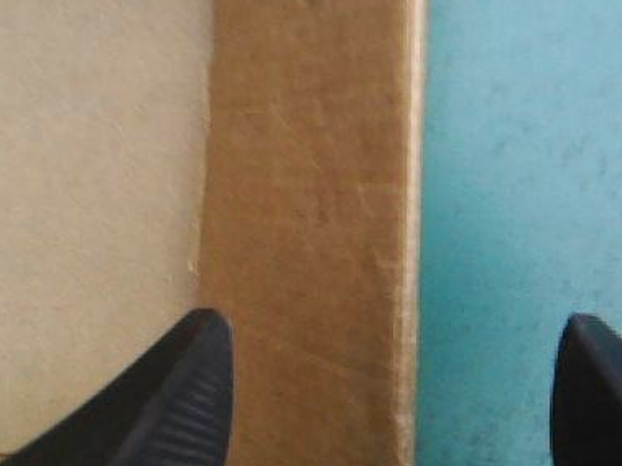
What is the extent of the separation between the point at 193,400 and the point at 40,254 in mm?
162

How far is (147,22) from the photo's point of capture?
246 millimetres

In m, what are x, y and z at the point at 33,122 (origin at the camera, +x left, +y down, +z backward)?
(0.082, -0.033, -0.251)

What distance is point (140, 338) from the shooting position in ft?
0.816

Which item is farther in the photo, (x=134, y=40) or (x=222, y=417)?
(x=134, y=40)

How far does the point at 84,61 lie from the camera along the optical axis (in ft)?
0.817

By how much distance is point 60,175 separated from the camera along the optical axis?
25.1 cm

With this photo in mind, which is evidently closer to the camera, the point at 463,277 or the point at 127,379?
the point at 127,379

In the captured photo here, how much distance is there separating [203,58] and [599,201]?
4.94 inches

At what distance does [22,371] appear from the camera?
0.832 feet

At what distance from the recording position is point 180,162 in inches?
9.67

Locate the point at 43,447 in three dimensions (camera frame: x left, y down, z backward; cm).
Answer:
(2.6, 2.1, -8.7)

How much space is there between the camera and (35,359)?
0.253 m

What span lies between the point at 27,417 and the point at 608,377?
0.200 meters

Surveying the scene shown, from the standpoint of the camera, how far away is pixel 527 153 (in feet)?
0.781

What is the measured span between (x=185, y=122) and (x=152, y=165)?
1.6 centimetres

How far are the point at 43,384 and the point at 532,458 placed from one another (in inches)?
5.74

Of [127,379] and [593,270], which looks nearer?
[127,379]

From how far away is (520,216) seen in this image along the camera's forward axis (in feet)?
0.788

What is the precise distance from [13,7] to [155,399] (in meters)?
0.190

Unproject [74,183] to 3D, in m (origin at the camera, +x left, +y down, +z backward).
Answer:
(0.070, -0.015, -0.250)
